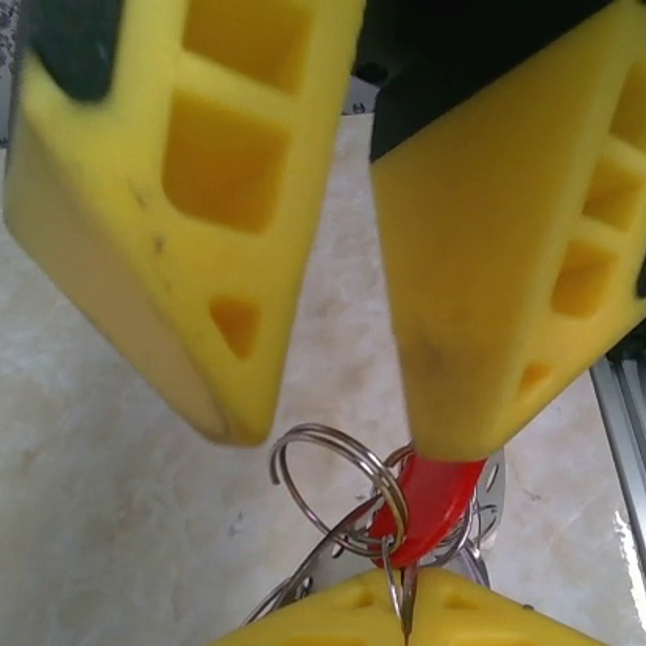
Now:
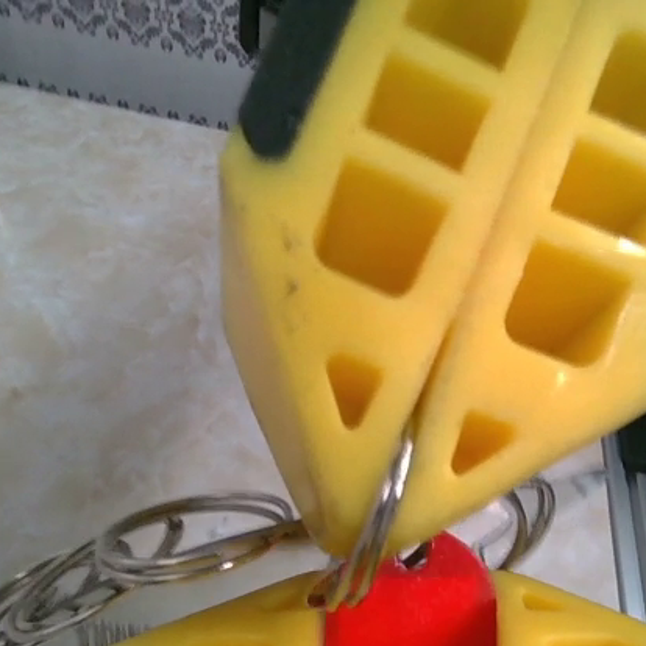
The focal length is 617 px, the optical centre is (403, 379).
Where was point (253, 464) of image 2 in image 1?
[254, 457]
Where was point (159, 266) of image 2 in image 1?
hidden
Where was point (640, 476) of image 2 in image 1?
[626, 364]
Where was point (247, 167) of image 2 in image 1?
moved
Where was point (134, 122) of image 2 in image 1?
hidden
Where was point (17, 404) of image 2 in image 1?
[33, 464]
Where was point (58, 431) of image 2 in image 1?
[74, 478]
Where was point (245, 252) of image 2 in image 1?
moved
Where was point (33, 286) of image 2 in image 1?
[16, 349]
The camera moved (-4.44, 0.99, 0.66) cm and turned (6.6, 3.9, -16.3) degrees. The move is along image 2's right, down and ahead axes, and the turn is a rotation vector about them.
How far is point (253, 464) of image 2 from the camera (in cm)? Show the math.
Match in image 1: (254, 457)
Lens distortion: small
Corrected for the turn = (254, 457) rotated by (-6.6, -3.9, 16.3) degrees = (179, 479)
Disparity in x = 179 - 253 = -74 px
Pixels from centre = 179 - 403 = -224 px
Depth = (focal length · move right - pixels from centre · move ahead) / disparity = (617 · (-4.44) - (-224) · 0.66) / (-74) = (-2739.48 - (-147.84)) / (-74) = -2591.64 / (-74) = 35.0 cm
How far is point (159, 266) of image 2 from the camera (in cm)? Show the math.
Match in image 1: hidden, so can't triangulate
Estimated depth ≈ 46.1 cm
